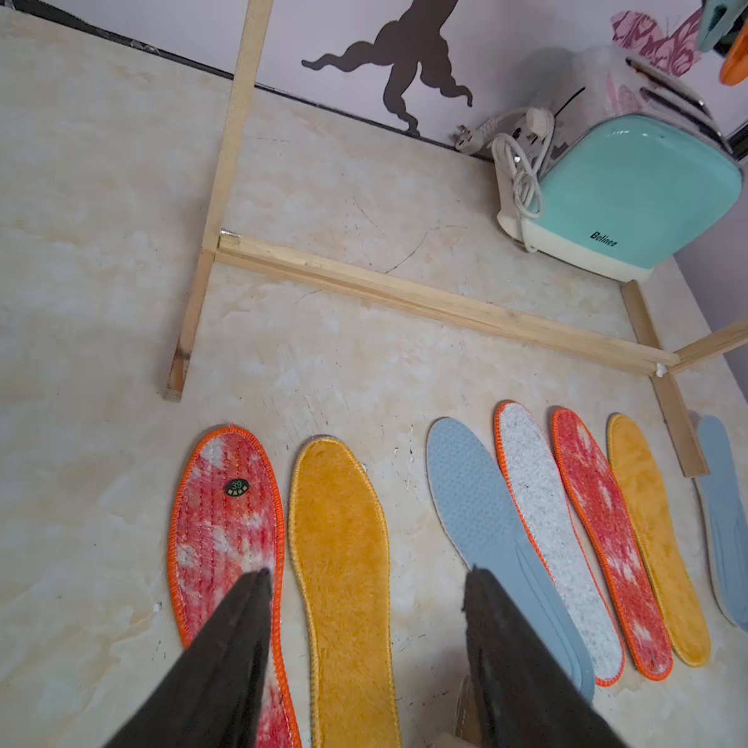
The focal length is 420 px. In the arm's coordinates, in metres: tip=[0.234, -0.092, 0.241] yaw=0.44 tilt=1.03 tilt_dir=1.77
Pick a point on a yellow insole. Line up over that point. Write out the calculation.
Yellow insole: pixel (336, 518)
Going straight down, the gripper lands at: (237, 605)
Offset right in the picture ≈ 0.070 m
Offset up in the picture ≈ 0.057 m
Picture right, in the arm's axes = (cos(yaw), sin(yaw)) = (cos(0.44), sin(0.44)) = (0.905, 0.426)
Picture up, in the arm's axes = (-sin(yaw), cos(yaw)) = (-0.426, 0.905)
Move = offset right · picture right + offset up · picture up = 0.070 · (0.905, 0.426) + 0.057 · (-0.426, 0.905) = (0.039, 0.081) m
New position = tip + move = (0.234, -0.092) + (0.039, 0.081) = (0.273, -0.011) m
Length of the move = √(0.039² + 0.081²) = 0.090 m
Lined up before moving (within 0.02 m)? 0.090 ≥ 0.02, so no
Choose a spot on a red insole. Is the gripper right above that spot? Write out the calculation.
Red insole: pixel (589, 484)
Going straight down, the gripper lands at: (237, 605)
Offset right in the picture ≈ 0.353 m
Offset up in the picture ≈ 0.105 m
Picture right, in the arm's axes = (cos(yaw), sin(yaw)) = (cos(0.44), sin(0.44)) = (0.905, 0.426)
Picture up, in the arm's axes = (-sin(yaw), cos(yaw)) = (-0.426, 0.905)
Move = offset right · picture right + offset up · picture up = 0.353 · (0.905, 0.426) + 0.105 · (-0.426, 0.905) = (0.275, 0.245) m
New position = tip + move = (0.234, -0.092) + (0.275, 0.245) = (0.509, 0.153) m
Length of the move = √(0.275² + 0.245²) = 0.368 m
Lined up (within 0.02 m)? 0.368 ≥ 0.02, so no
